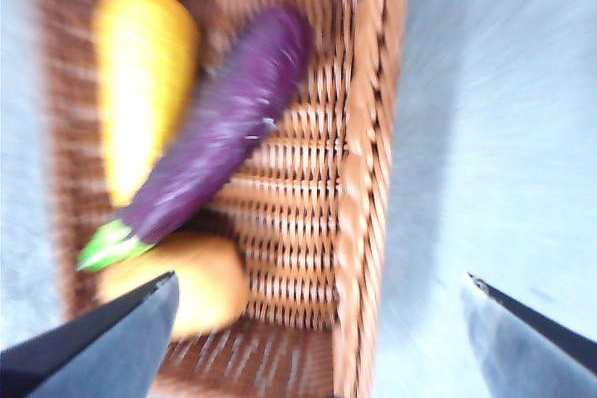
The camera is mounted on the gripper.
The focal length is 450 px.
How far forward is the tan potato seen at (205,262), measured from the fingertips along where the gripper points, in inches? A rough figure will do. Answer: 4
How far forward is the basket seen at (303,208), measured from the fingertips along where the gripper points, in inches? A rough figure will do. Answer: 5
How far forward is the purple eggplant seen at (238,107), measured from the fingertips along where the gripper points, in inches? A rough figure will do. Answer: 4
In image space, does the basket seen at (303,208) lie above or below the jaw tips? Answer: above
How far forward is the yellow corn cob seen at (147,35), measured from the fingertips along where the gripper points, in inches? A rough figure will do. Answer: 5
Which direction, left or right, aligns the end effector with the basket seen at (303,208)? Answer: left
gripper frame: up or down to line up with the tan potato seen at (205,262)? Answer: down
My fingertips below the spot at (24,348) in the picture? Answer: no
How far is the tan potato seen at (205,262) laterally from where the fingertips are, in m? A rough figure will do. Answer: left: 0.06
